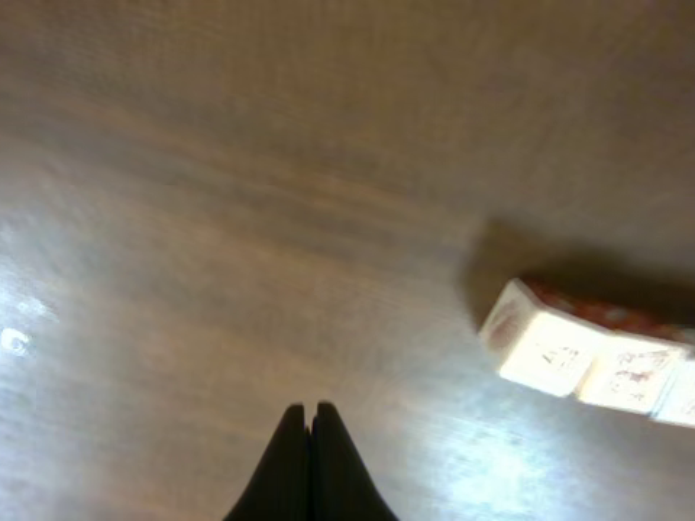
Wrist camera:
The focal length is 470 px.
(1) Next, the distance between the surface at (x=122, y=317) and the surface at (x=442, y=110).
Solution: ~165 millimeters
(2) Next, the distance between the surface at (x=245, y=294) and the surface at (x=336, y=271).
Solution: ~42 millimeters
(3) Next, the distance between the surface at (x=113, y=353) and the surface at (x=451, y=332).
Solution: ~158 millimeters
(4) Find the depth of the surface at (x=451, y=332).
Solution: ~214 millimeters
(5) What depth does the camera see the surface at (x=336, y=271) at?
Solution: ~203 millimeters
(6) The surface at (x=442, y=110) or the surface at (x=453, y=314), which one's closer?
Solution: the surface at (x=442, y=110)
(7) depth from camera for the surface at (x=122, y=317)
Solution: ~210 millimeters
